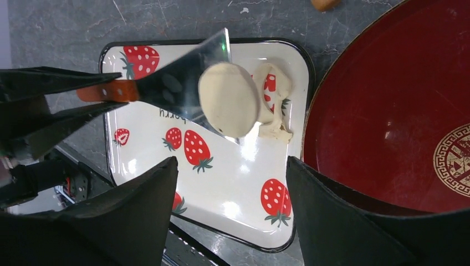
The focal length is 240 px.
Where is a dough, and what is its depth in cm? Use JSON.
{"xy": [273, 130], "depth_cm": 28.1}
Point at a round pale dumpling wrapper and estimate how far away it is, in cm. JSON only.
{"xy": [229, 100], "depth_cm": 16.9}
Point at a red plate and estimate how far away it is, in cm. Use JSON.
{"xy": [387, 139], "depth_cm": 23.5}
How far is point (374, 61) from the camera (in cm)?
22.6
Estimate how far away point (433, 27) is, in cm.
20.1
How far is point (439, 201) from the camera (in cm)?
22.4
